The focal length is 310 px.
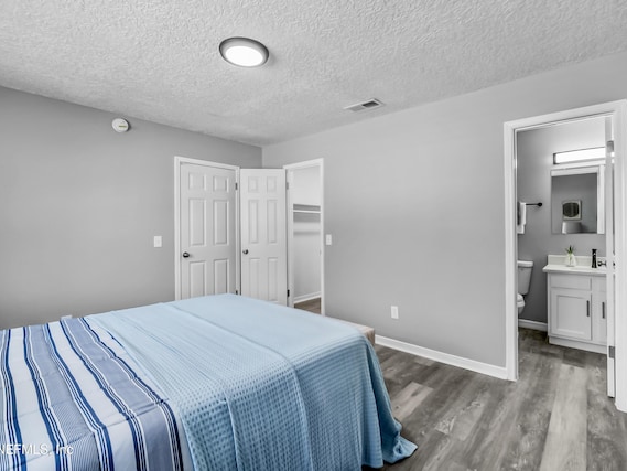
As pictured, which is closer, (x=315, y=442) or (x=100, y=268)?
(x=315, y=442)

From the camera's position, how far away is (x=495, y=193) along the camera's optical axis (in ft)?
8.62

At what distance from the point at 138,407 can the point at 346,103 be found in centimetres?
277

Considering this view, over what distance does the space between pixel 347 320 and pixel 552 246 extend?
255 cm

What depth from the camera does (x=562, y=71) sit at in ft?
7.62

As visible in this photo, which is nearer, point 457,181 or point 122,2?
point 122,2

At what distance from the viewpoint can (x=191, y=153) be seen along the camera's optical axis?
3649 millimetres

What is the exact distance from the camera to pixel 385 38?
191 centimetres

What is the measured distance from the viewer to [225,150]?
4.00 meters

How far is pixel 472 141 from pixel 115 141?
3338 millimetres

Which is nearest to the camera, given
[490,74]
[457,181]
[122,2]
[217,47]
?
[122,2]

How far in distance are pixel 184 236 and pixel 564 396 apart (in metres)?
3.71

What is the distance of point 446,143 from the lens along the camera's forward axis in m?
2.88

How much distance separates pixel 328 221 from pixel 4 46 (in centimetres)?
298

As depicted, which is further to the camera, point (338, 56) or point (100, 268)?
point (100, 268)

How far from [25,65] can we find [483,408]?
3917 millimetres

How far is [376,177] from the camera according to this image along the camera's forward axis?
3.35m

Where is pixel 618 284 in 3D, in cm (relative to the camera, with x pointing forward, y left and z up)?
(216, -203, -32)

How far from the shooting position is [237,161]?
4.15 m

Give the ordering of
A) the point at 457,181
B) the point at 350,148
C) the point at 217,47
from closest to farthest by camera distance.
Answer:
the point at 217,47, the point at 457,181, the point at 350,148

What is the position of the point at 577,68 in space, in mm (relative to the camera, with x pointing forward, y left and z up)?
(2263, -1852, 1167)

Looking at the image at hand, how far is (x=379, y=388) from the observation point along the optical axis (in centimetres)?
165

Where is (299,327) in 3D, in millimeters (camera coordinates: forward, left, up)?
(1718, 80, -500)
